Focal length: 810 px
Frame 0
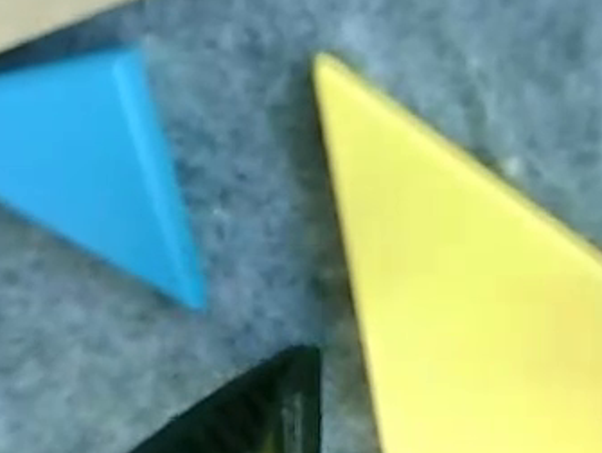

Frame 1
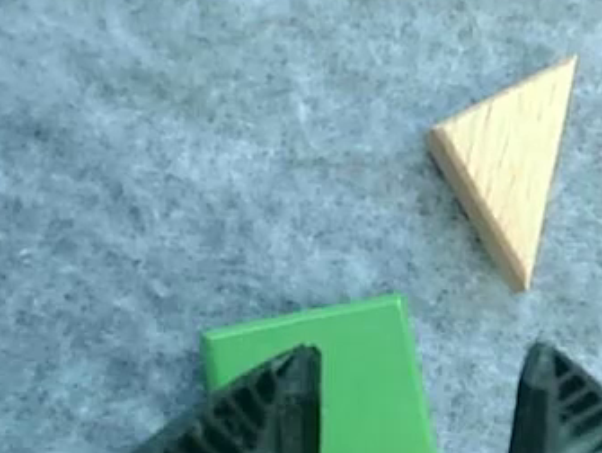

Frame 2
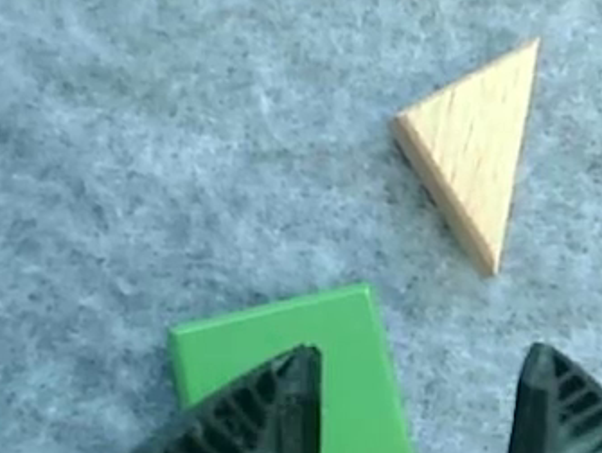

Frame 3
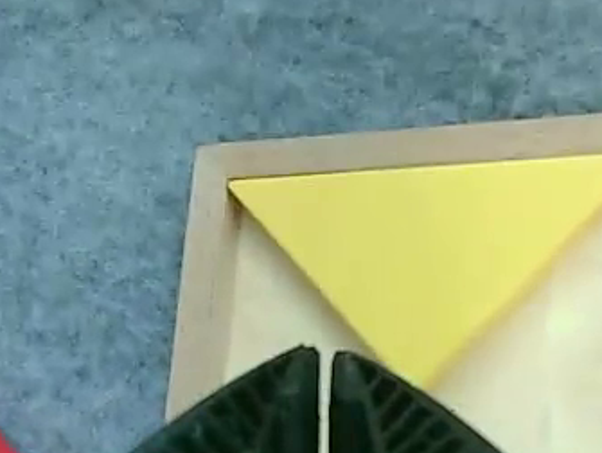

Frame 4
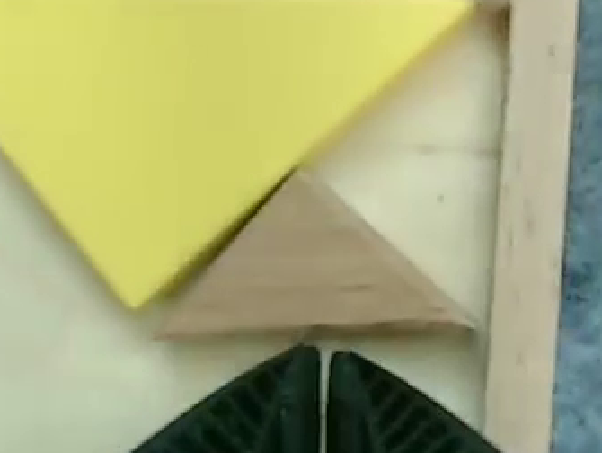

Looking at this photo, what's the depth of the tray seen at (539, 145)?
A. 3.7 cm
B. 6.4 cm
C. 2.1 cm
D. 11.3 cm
D.
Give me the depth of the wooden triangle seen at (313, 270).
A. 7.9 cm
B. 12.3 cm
B.
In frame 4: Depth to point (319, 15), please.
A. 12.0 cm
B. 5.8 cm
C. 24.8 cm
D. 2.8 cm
A.
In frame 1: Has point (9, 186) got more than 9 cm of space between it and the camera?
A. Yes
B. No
A.
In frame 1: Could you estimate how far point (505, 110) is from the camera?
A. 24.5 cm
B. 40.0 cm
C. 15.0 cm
C.
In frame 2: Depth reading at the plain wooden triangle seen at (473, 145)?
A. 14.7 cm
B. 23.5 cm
A.
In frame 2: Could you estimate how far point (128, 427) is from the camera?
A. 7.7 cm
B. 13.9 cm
B.
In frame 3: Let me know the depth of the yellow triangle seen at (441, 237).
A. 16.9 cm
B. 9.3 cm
A.
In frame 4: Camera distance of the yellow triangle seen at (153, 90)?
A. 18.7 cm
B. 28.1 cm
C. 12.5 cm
C.
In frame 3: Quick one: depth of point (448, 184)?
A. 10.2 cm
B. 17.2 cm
B.
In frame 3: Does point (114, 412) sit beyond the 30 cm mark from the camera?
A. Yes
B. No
B.
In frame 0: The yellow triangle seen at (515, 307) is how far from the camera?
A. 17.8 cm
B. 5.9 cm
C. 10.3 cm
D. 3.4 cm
C.
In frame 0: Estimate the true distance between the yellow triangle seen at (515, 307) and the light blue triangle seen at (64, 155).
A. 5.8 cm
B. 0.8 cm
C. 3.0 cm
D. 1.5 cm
A.
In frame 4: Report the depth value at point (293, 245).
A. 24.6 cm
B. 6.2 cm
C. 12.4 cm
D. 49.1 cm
C.
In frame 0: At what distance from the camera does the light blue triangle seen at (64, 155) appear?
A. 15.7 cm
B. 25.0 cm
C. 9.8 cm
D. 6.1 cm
C.
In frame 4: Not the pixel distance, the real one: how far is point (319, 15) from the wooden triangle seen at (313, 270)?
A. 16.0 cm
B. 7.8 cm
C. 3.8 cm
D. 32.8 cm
C.
